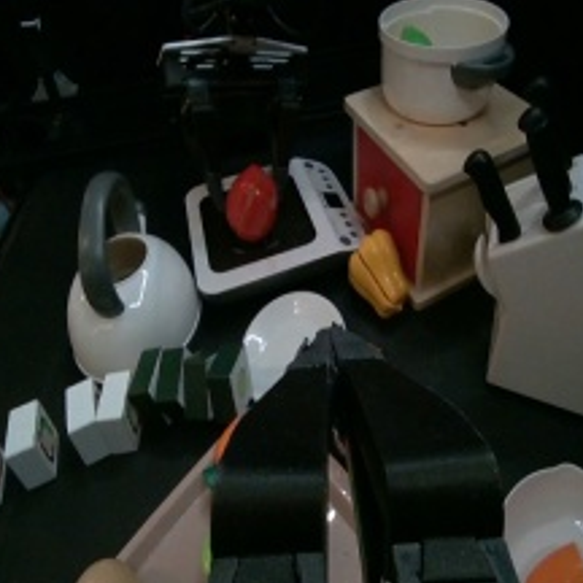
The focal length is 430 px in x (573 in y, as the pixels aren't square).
Is the surface at <338, 52> farther from the camera than the surface at <211, 390>?
Options: No | Yes
-> Yes
Is the surface at <381, 303> farther from the camera than the surface at <103, 263>?
Options: No | Yes
-> Yes
Is the surface at <460, 565> farther from the camera than the surface at <63, 489>?
Options: No | Yes
-> No
The surface at <425, 533> — depth?
Options: 70 millimeters | 20 millimeters | 31 millimeters | 46 millimeters
-> 70 millimeters
How far is the surface at <338, 52> to the surface at <63, 489>?
Options: 643 millimeters | 1027 millimeters
-> 643 millimeters
Please determine how far apart the surface at <425, 533> and the surface at <460, 565> are.
-> 7 millimeters.
